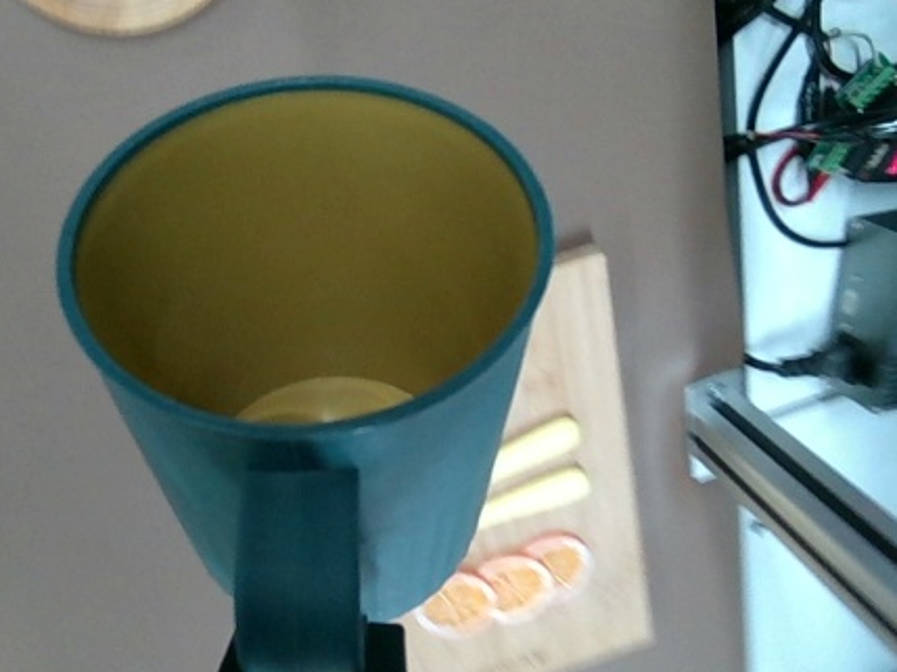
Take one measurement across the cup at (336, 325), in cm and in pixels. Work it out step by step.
Actual span ≈ 10.2 cm
Endpoints: (228, 90), (450, 573)
Apparent span = sqrt((450 - 228)^2 + (573 - 90)^2) = 532 px
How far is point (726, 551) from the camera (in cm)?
62.4
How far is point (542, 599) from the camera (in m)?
0.582
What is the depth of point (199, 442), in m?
0.113
